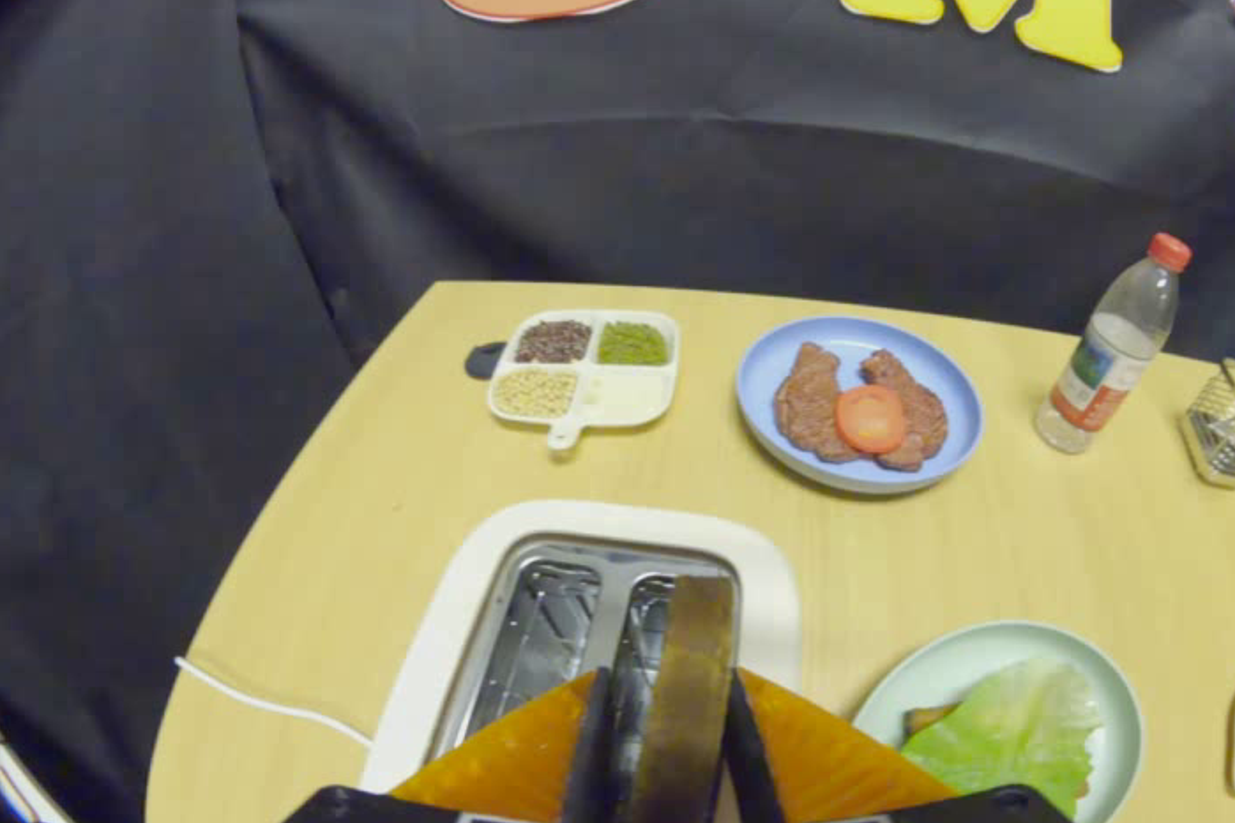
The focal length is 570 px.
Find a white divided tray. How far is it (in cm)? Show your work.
Position in the image: (626, 394)
Edges: (490, 380), (675, 380)
Apparent size = 675 - 490 = 185 px
True size: about 15.9 cm
Depth = focal length * true size / apparent size = 570 * 15.9 / 185 = 49.0 cm
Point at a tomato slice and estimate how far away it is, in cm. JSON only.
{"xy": [868, 412], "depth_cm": 43.0}
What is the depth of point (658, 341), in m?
0.513
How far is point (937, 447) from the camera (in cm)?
41.2
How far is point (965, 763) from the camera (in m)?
0.217
